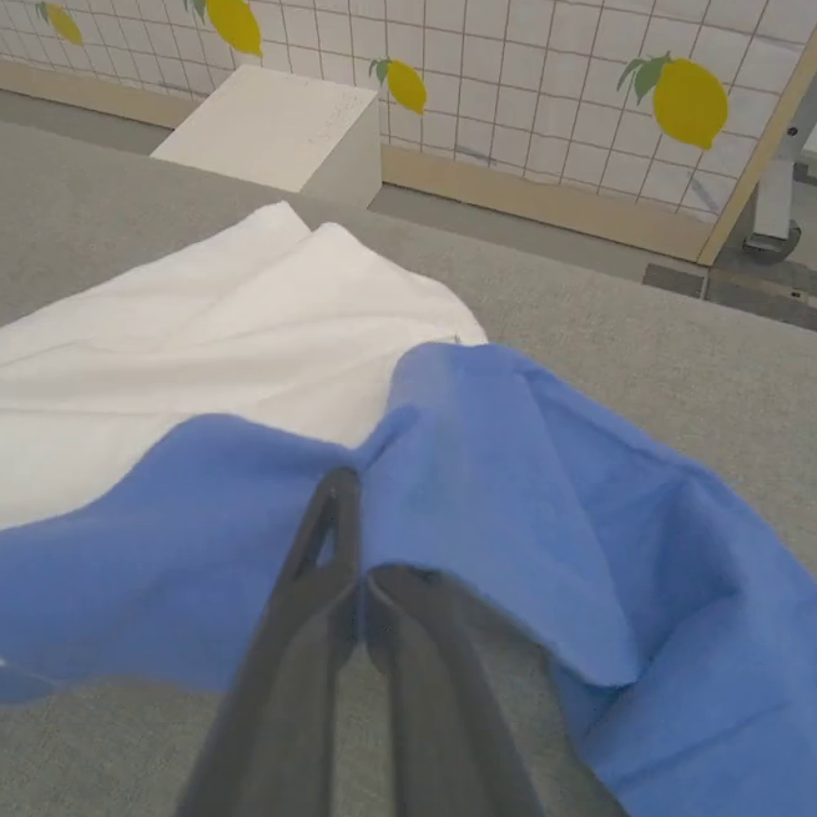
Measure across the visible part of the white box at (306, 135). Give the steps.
Actual size ≈ 26.3 cm
Endpoints: (193, 111), (380, 151)
Apparent size = sqrt((380 - 193)^2 + (151 - 111)^2) = 191 px
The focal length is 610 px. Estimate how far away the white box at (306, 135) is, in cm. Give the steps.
Distance = focal length * actual size / apparent size = 610 * 26.3 / 191 = 84.0 cm
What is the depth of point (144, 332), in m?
0.30
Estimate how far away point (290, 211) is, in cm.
36.0
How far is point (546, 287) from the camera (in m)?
0.33
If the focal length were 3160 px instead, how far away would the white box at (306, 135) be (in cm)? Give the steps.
Distance = focal length * actual size / apparent size = 3160 * 26.3 / 191 = 435.1 cm
